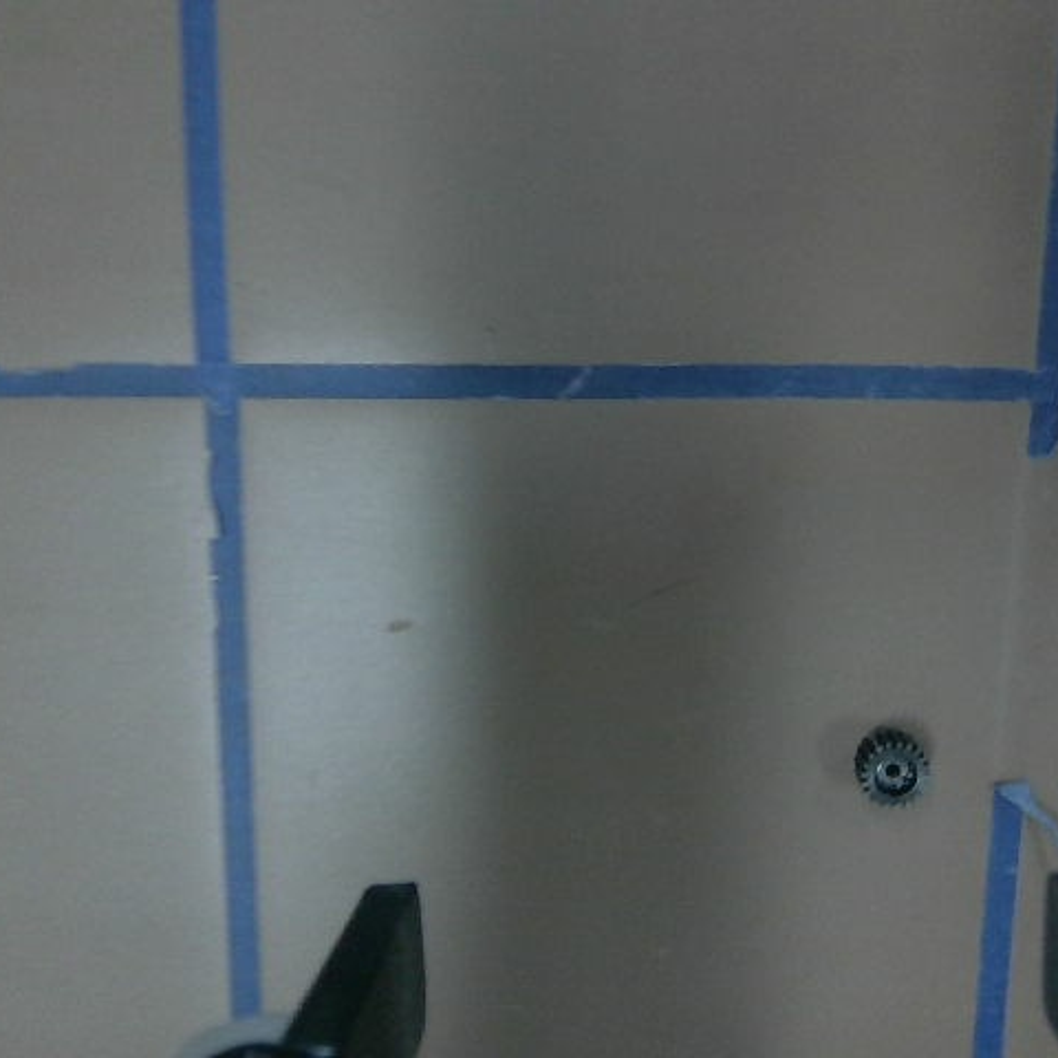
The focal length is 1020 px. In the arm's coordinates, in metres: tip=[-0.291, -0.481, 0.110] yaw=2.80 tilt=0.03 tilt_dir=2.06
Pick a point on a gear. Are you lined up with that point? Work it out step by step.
Gear: at (893, 765)
Where the gripper would land: (679, 655)
Offset right in the picture ≈ 0.065 m
Offset up in the picture ≈ -0.036 m
Picture right, in the arm's axes = (cos(yaw), sin(yaw)) = (cos(2.80), sin(2.80)) = (-0.942, 0.335)
Picture up, in the arm's axes = (-sin(yaw), cos(yaw)) = (-0.335, -0.942)
Move = offset right × picture right + offset up × picture up = 0.065 × (-0.942, 0.335) + (-0.036) × (-0.335, -0.942) = (-0.049, 0.056) m
New position = tip + move = (-0.291, -0.481) + (-0.049, 0.056) = (-0.340, -0.425) m
Length of the move = √((-0.049)² + 0.056²) = 0.074 m
Lined up (within 0.02 m)? 0.074 ≥ 0.02, so no
